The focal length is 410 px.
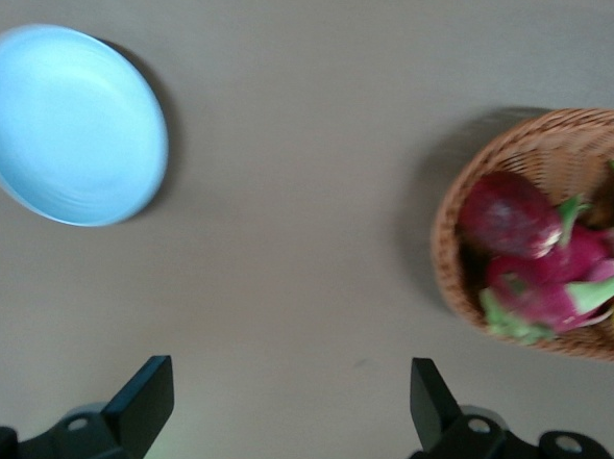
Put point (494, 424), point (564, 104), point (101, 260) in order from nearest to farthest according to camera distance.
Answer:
1. point (494, 424)
2. point (564, 104)
3. point (101, 260)

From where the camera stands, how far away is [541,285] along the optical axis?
0.349 m

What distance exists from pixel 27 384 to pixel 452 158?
625 millimetres

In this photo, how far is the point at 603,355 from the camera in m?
0.425

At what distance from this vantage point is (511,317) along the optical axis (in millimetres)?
371

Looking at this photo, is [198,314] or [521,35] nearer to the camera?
[521,35]

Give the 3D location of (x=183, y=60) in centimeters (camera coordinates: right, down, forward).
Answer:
(-12.4, -17.0, 40.7)

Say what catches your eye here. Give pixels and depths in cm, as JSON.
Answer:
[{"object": "apple", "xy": [510, 214], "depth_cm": 32.8}]

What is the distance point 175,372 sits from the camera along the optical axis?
1.760 feet

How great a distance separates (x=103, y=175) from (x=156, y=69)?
13.0cm

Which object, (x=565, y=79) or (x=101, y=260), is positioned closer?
(x=565, y=79)

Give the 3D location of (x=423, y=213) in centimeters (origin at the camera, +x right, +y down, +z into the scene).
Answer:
(12.9, -1.7, 44.3)

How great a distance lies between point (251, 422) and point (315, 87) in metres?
0.443

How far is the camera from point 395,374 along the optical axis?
0.515 m

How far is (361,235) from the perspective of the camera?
1.498 feet

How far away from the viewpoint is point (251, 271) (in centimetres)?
48.0

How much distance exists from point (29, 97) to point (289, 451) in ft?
1.781

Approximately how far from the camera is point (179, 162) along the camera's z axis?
0.442 m
